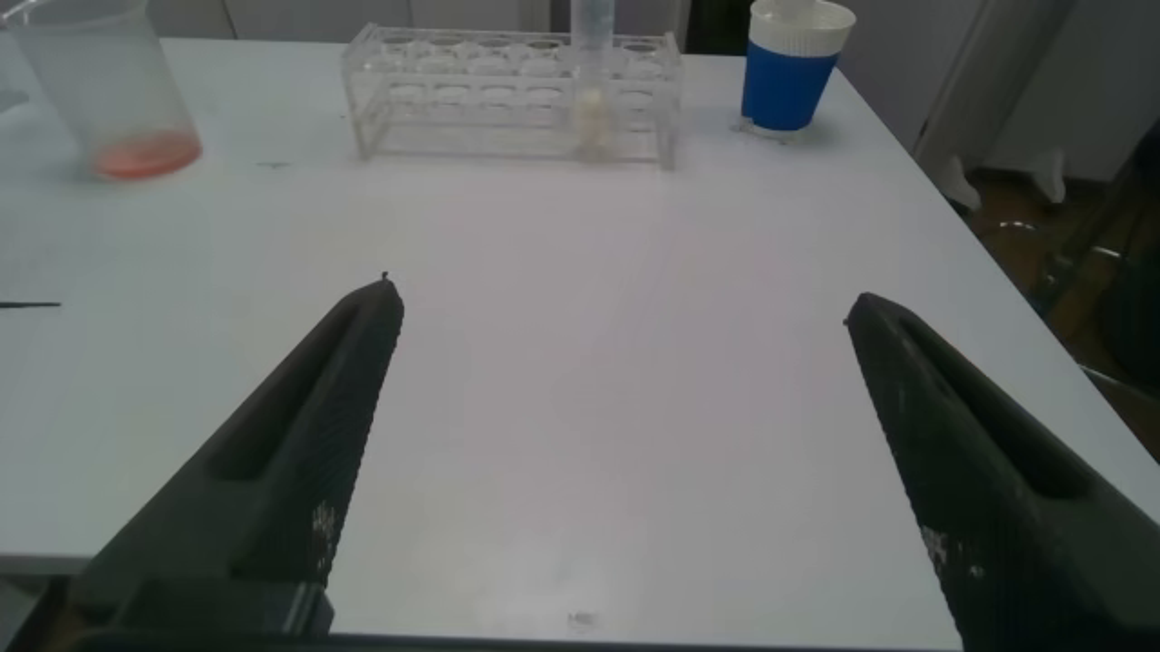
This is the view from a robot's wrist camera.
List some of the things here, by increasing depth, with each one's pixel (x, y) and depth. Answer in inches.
- clear plastic cup: [102, 64], 14.4 in
- blue paper cup: [792, 53], 17.2 in
- clear plastic test tube: [593, 143], 17.6 in
- clear test tube rack: [410, 91], 17.6 in

